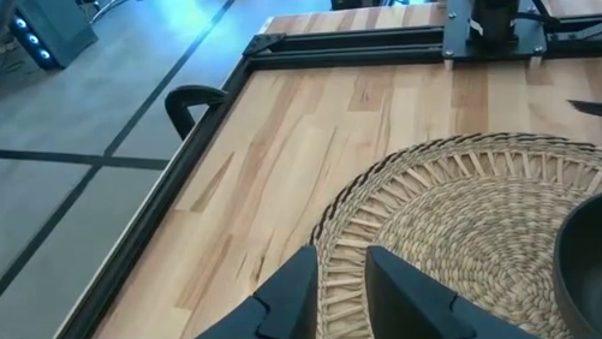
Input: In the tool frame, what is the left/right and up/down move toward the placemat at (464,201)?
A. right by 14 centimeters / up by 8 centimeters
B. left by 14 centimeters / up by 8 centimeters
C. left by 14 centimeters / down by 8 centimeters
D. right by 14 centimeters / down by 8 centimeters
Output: D
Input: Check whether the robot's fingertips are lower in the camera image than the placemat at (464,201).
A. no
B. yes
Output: B
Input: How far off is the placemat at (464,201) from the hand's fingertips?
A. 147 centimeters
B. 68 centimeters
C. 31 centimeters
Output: C
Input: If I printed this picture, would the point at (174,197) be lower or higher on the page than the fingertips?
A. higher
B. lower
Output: A
